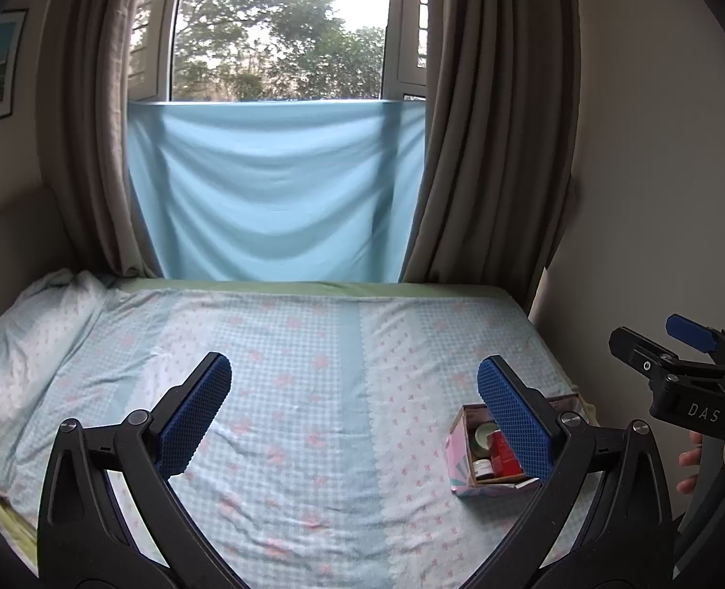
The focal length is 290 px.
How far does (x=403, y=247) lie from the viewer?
1.210m

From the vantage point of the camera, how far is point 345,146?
3.176ft

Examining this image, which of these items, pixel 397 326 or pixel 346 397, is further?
pixel 397 326

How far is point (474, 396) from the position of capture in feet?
2.180

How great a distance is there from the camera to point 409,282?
3.657ft

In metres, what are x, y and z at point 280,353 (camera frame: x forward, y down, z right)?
(0.745, 0.158, -0.214)

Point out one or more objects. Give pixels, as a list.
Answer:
- pillow [26,358]

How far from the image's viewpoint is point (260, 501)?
1.401ft

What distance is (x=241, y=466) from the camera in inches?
19.00

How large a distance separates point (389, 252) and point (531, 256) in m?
0.590

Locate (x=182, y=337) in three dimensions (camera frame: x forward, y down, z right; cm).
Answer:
(73.3, 13.4, -51.7)

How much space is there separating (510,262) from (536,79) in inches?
28.38

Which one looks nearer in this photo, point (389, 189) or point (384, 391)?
point (384, 391)

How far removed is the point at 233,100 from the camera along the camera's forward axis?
0.844 metres

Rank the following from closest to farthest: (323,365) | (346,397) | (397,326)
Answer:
(346,397)
(323,365)
(397,326)

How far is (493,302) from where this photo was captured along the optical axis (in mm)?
975

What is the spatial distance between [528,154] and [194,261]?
1.425 meters

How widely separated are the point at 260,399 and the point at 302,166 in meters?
0.803
